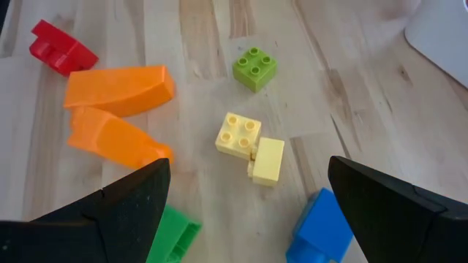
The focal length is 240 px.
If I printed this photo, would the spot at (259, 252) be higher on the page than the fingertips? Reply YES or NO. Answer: NO.
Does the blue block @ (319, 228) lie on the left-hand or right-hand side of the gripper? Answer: Right.
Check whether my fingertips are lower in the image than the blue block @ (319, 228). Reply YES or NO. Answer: NO.
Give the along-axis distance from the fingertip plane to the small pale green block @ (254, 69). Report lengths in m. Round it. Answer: 0.14 m.
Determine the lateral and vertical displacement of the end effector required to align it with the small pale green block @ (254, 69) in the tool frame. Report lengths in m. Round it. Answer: 0.01 m to the right; 0.03 m up.
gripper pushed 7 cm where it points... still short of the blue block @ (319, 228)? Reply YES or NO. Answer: NO.
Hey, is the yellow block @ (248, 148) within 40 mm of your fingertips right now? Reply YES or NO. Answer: NO.
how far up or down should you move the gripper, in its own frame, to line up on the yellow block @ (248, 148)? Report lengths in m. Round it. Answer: 0.03 m down.
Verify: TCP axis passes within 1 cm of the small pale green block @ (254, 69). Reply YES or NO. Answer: NO.
